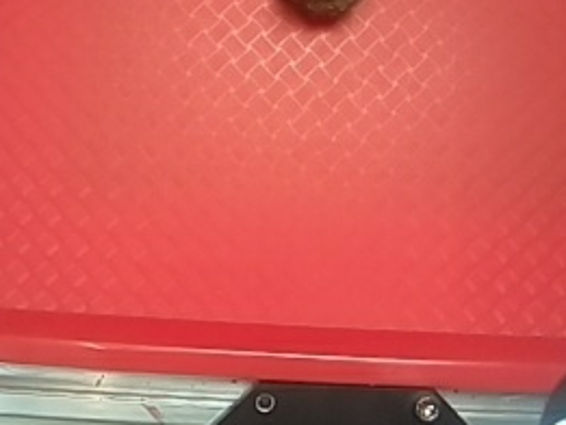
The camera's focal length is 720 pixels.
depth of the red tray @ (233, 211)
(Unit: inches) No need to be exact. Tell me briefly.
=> It's 11 inches away.
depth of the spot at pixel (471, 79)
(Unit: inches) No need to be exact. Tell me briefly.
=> It's 11 inches away.
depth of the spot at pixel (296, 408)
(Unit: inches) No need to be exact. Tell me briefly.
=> It's 11 inches away.
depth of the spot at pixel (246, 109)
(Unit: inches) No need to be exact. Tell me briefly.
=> It's 11 inches away.
